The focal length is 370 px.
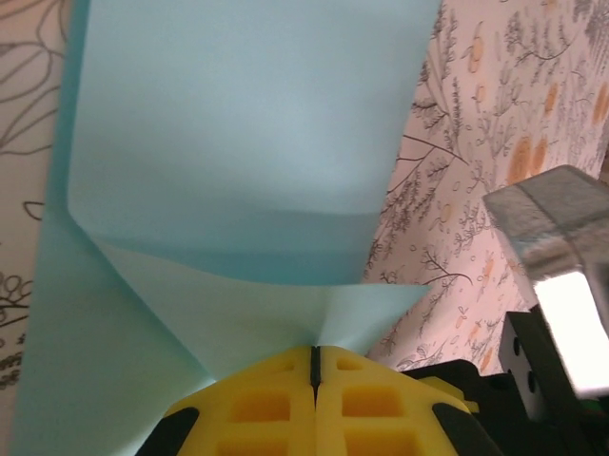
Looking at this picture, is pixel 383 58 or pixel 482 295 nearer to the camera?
pixel 383 58

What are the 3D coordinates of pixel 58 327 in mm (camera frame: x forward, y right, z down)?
(66, -45, 18)

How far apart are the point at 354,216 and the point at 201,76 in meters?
0.065

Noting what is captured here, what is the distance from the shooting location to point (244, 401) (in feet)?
0.230

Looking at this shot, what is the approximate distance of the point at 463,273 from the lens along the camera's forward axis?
0.685 ft

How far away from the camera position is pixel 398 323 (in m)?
0.164

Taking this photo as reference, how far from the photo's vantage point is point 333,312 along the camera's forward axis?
0.101 meters

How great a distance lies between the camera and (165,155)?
7.1 cm

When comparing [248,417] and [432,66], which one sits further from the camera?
[432,66]

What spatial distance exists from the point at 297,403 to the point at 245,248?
3.9 centimetres

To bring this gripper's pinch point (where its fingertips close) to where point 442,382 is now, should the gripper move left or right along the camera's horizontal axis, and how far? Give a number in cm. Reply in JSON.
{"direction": "right", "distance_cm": 4.3}

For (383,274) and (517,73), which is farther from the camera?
(517,73)

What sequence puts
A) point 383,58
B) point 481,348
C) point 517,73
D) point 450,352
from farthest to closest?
point 481,348 > point 450,352 > point 517,73 > point 383,58

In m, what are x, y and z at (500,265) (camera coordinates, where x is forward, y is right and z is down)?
(0.259, 0.136, 0.026)

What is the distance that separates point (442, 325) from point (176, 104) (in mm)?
186

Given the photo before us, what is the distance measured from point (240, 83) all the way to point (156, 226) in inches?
1.37

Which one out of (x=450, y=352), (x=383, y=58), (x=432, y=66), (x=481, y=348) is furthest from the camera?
(x=481, y=348)

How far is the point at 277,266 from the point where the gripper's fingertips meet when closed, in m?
0.027

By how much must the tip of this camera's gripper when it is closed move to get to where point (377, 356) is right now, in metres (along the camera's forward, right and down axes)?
(0.065, 0.028, 0.021)

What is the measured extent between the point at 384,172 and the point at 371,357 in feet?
0.258

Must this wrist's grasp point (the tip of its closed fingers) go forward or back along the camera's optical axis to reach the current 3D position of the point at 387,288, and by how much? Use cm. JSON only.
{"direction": "forward", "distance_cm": 2.0}

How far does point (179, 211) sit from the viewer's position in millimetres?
77

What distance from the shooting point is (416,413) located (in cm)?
6.1

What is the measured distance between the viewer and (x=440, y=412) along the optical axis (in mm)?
61

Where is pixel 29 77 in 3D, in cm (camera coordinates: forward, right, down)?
(5.4, -4.1, -2.2)

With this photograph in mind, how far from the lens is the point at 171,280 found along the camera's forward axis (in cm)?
7.6
